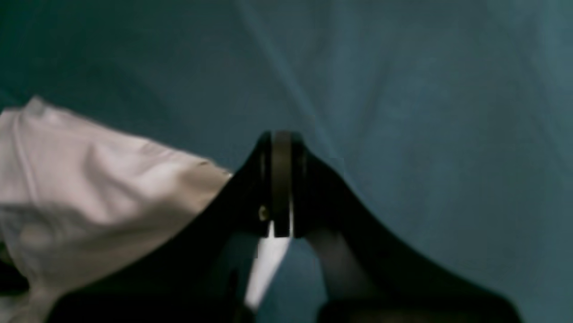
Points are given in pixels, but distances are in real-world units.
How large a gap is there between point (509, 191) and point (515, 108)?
56mm

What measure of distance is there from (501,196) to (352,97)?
11.5cm

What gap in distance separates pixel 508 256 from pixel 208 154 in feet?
0.69

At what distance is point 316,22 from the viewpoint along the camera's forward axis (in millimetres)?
204

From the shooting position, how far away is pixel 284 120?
7.58 inches

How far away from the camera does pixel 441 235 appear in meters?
0.15

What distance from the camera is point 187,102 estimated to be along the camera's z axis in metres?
0.21

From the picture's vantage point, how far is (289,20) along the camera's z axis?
0.21 meters

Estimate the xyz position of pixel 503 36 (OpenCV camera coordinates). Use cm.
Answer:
(15.6, -9.0, 17.4)

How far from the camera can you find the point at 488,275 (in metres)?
0.15

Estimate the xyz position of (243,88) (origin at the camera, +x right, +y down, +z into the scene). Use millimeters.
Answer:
(-36, -61, 203)

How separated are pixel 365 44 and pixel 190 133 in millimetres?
156

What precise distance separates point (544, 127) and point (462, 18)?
9.6 cm

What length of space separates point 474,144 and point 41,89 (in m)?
0.37

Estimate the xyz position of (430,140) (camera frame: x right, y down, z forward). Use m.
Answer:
(0.098, -0.014, 0.167)

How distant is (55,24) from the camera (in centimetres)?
24.5

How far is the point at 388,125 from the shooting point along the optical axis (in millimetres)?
174

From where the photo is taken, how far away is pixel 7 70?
0.786ft
